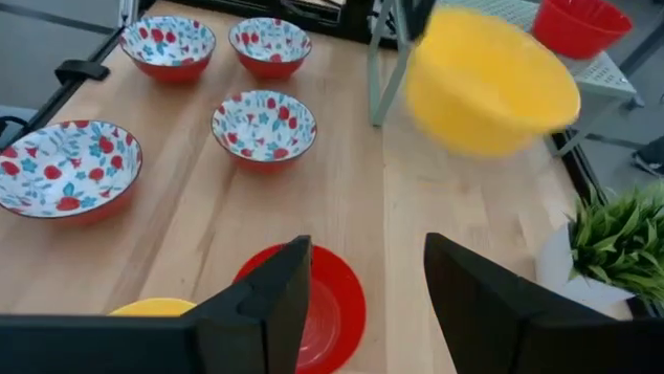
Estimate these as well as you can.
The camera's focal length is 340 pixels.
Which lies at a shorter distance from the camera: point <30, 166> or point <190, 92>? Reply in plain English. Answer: When point <30, 166> and point <190, 92> are compared by distance to the camera, the closer is point <30, 166>.
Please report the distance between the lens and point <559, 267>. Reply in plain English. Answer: Point <559, 267> appears at a camera distance of 35cm.
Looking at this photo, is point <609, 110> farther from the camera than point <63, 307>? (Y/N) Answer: Y.
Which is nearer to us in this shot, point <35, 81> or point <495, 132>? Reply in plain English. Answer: Of point <35, 81> and point <495, 132>, nearest the camera position is point <495, 132>.
